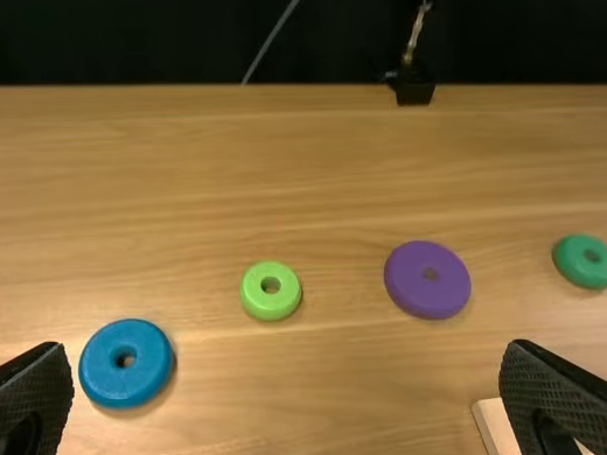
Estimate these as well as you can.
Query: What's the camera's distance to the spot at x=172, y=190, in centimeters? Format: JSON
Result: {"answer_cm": 46.6}
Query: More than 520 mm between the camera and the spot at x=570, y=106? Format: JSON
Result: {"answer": true}
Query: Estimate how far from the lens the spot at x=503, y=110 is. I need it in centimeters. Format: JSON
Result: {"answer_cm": 63.0}
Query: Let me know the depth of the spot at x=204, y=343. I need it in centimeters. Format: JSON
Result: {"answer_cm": 36.8}
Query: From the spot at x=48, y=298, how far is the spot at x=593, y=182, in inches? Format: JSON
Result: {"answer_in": 23.5}
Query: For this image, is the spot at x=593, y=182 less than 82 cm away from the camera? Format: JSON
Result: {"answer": true}
